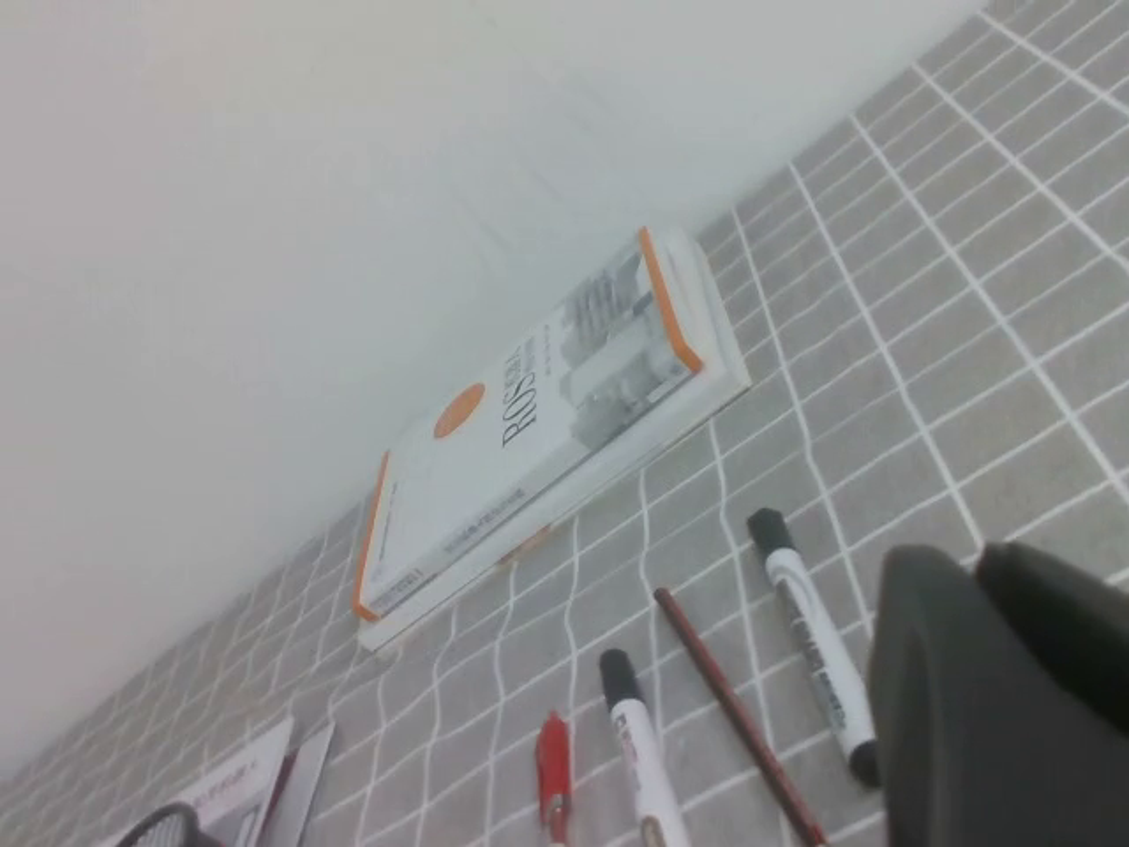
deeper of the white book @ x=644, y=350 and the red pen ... The white book
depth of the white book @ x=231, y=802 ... 60.7 cm
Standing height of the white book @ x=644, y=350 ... 4.8 cm
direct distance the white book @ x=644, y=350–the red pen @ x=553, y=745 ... 23.1 cm
